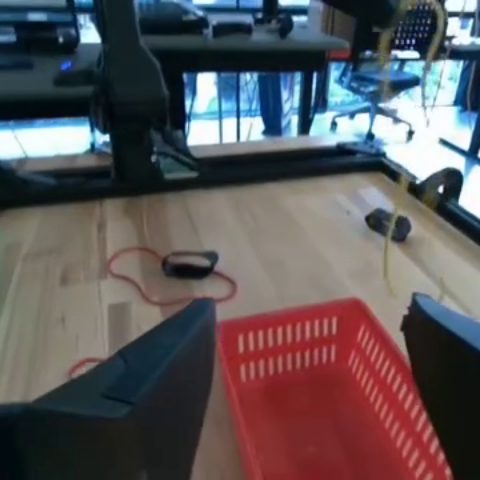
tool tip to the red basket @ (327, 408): 21.7 cm
